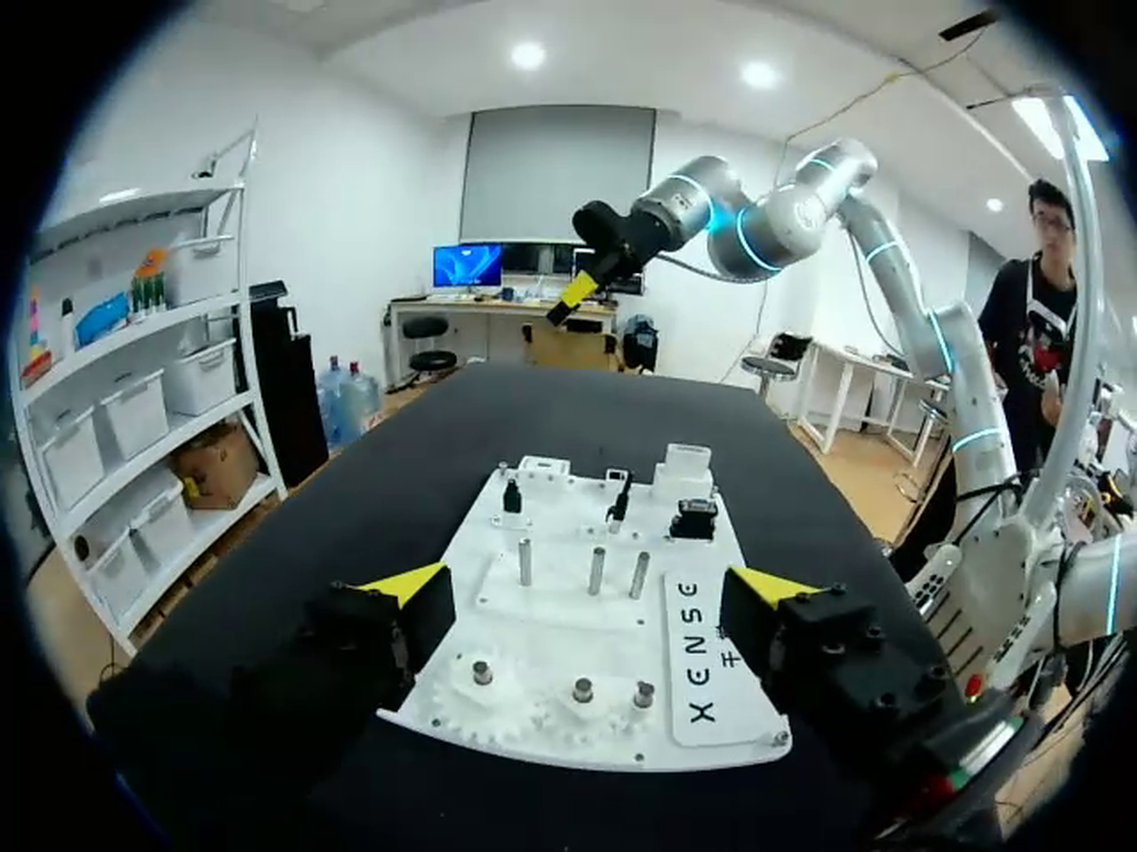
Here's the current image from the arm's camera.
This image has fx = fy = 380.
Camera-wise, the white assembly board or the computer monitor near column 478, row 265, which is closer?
The white assembly board

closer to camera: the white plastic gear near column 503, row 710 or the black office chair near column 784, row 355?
The white plastic gear

